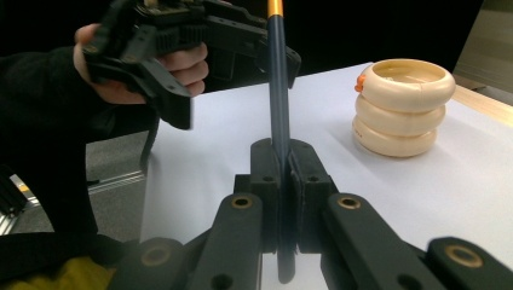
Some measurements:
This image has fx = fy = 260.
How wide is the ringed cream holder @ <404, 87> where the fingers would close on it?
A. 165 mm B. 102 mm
B.
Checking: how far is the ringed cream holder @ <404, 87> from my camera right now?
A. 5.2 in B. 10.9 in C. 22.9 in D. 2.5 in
B.
